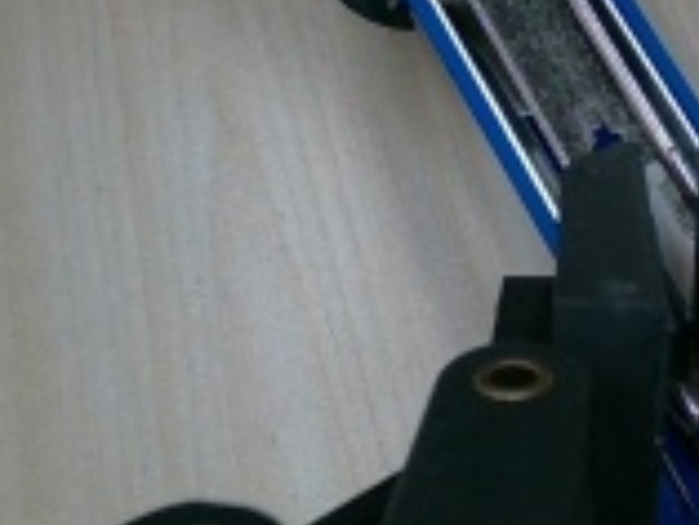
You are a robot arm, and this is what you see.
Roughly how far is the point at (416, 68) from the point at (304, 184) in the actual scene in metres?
0.027 m
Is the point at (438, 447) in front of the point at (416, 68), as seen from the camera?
yes
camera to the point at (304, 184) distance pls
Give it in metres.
0.166 m
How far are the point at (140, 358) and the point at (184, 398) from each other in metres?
0.010 m
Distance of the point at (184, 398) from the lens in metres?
0.162 m
